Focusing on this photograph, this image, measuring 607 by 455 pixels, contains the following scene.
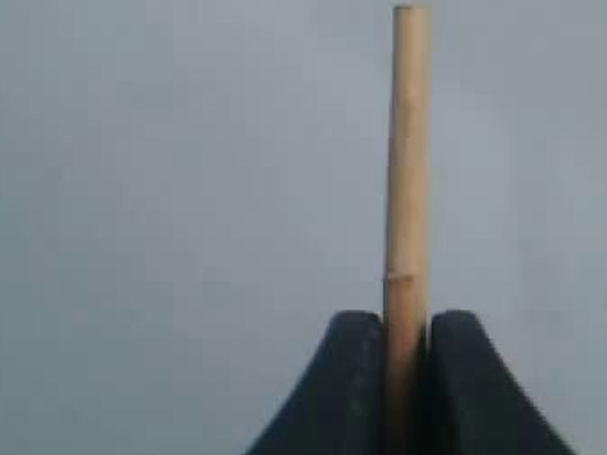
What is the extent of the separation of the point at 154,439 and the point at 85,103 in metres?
0.171

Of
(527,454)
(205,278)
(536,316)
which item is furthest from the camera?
(205,278)

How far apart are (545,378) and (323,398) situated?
0.278 m

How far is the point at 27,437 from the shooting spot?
45.9cm

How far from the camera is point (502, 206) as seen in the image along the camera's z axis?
0.314 m

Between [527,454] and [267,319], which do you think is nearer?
[527,454]

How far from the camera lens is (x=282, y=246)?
0.363 meters

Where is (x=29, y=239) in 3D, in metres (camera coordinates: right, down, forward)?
(-0.116, 0.004, 0.397)

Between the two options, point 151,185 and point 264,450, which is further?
point 151,185

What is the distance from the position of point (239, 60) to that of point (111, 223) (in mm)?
99

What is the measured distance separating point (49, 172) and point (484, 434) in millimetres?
316

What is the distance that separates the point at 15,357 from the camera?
435mm

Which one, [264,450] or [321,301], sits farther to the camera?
[321,301]

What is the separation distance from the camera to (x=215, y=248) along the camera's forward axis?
37.5 centimetres

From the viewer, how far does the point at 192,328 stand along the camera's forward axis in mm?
401

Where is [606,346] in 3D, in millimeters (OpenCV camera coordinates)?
(113, 45, 327)

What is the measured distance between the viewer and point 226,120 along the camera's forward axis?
342 millimetres

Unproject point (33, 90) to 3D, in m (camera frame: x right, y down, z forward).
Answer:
(-0.105, -0.054, 0.357)

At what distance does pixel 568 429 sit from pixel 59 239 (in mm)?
228

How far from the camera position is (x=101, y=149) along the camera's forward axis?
14.31 inches

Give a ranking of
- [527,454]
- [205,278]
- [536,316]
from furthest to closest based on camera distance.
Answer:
[205,278], [536,316], [527,454]

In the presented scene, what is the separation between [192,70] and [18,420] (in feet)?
0.695

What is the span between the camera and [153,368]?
419 millimetres
